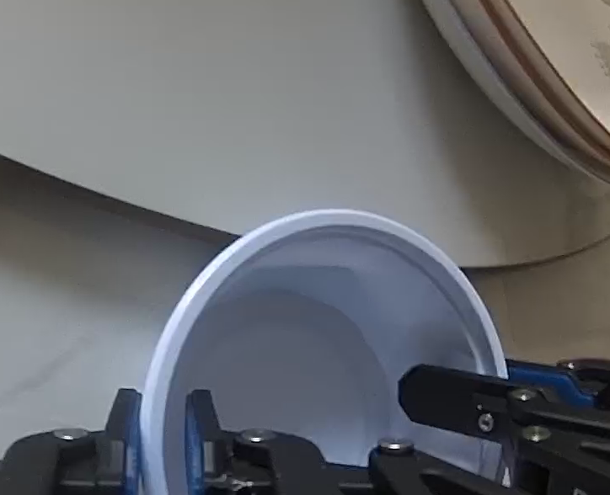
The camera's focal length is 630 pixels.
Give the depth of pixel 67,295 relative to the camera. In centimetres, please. 15.9 cm
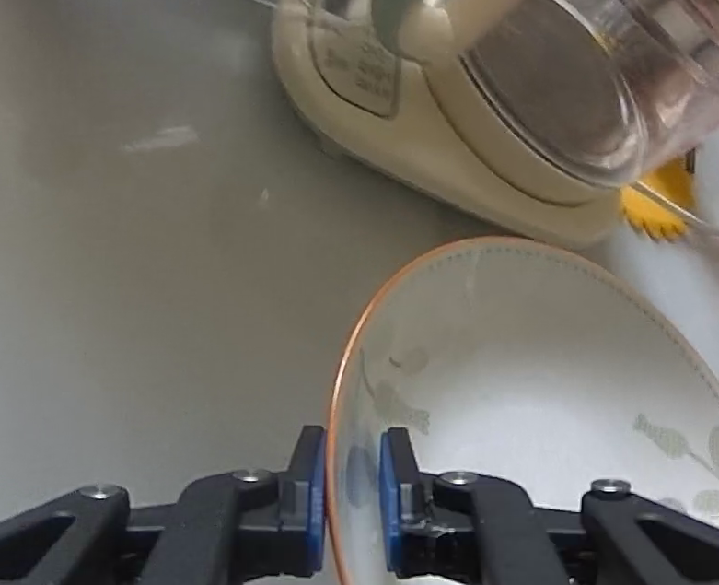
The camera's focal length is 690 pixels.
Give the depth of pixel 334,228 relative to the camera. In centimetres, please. 31.3 cm
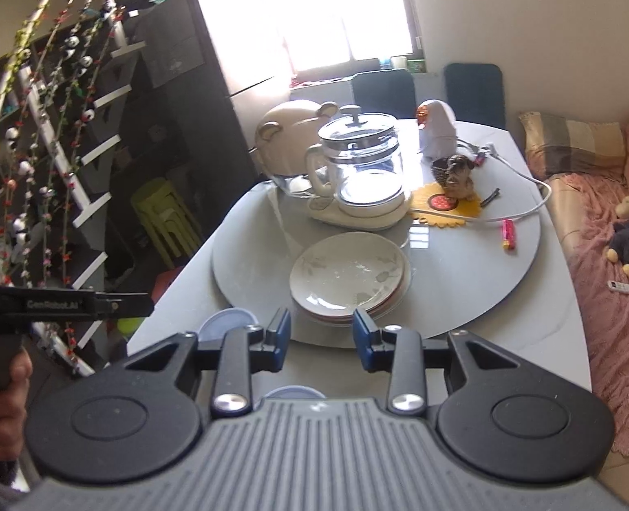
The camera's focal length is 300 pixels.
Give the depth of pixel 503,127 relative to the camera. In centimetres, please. 136.5 cm
